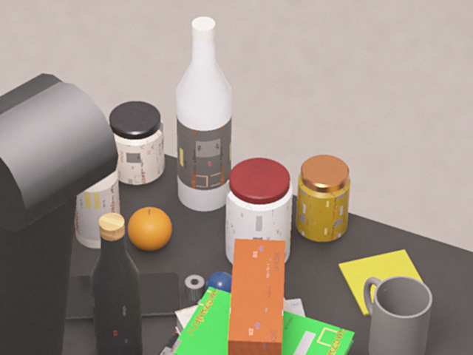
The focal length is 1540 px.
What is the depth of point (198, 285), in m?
2.046
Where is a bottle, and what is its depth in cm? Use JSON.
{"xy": [203, 125], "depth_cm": 208.0}
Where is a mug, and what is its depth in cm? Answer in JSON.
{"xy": [398, 303], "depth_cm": 198.4}
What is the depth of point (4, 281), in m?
1.457
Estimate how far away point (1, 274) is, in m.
1.455
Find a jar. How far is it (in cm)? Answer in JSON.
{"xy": [258, 203], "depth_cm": 200.7}
